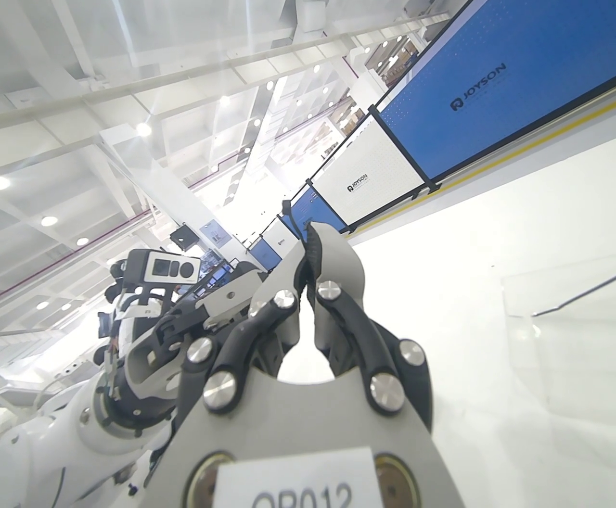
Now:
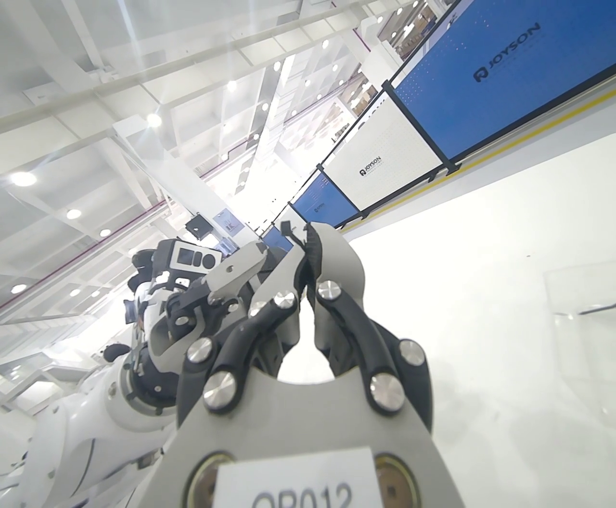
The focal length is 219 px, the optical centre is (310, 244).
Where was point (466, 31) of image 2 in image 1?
[443, 65]
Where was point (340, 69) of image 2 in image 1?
[330, 92]
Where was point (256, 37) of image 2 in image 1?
[251, 58]
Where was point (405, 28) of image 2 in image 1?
[390, 59]
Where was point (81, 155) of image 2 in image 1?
[63, 161]
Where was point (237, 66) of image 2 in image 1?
[230, 83]
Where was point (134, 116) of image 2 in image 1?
[124, 125]
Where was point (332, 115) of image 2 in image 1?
[322, 133]
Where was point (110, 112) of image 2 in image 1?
[98, 120]
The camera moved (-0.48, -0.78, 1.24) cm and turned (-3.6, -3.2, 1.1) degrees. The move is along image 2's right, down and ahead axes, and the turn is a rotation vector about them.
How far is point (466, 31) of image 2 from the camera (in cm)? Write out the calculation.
Match in image 1: (443, 65)
Lens distortion: small
With the camera's turn undone = (443, 65) rotated by (3.6, 3.2, -1.1) degrees = (465, 30)
Disparity in x = 465 - 466 = -1 px, too small to triangulate
Depth by eye ~ 152.4 cm
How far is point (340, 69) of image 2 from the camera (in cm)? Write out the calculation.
Match in image 1: (330, 92)
Lens distortion: small
With the camera's turn undone = (330, 92) rotated by (3.6, 3.2, -1.1) degrees = (340, 69)
Disparity in x = 340 - 340 = 0 px, too small to triangulate
Depth by eye ~ 737.6 cm
